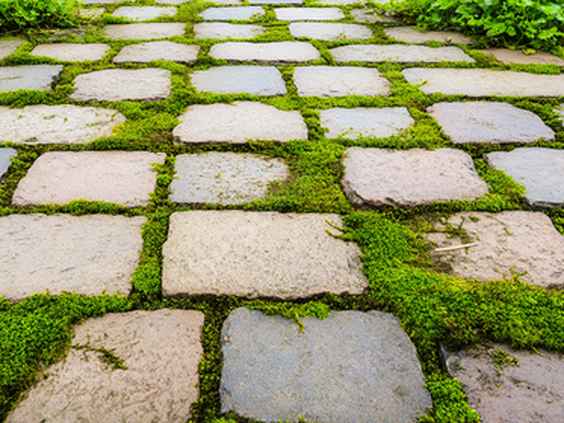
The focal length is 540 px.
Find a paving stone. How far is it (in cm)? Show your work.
Pixel: (259, 256)
Edge pixels: (164, 251), (360, 260)
Size in the image = sqrt((360 - 164)^2 + (260 - 251)^2) = 196 px
Real size: about 20.0 cm
Distance = focal length * real size / size in the image = 540 * 20.0 / 196 = 55.1 cm
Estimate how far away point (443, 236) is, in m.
0.576
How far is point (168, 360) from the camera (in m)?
0.454
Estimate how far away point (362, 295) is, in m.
0.512
